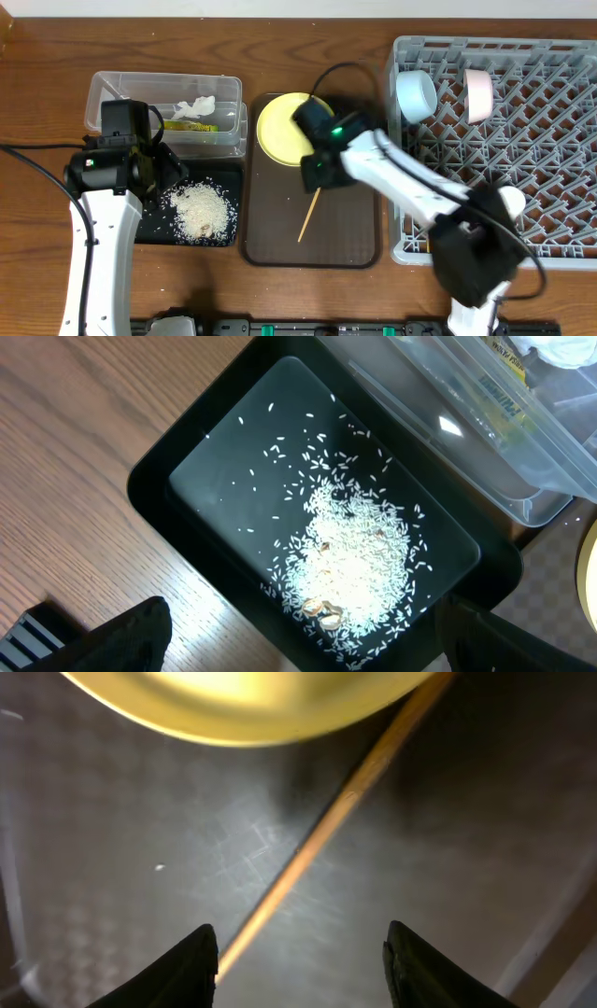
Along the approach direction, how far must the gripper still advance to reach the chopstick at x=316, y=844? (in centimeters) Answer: 5.3
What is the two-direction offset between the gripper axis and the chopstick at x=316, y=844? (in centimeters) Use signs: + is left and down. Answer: [-0.9, -1.1]
